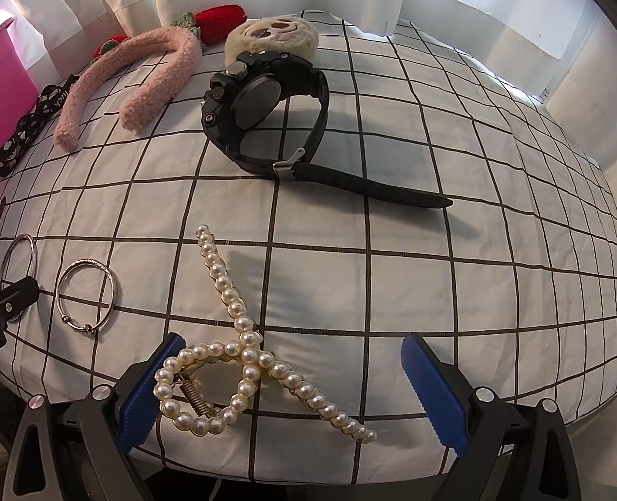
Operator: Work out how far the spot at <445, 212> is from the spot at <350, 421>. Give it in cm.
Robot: 11.7 centimeters
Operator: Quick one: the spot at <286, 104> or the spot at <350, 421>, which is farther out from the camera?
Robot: the spot at <286, 104>
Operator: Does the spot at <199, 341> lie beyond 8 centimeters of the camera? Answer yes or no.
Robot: yes
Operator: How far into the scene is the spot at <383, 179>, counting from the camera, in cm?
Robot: 14.2 centimeters
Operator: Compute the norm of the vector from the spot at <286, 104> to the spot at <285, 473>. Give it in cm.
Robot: 21.1 centimeters
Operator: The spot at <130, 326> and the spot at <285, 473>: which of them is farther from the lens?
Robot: the spot at <130, 326>
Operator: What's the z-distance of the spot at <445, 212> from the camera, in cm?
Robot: 13.7 centimeters
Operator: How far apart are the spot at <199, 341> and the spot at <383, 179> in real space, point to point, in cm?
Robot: 12.5 centimeters
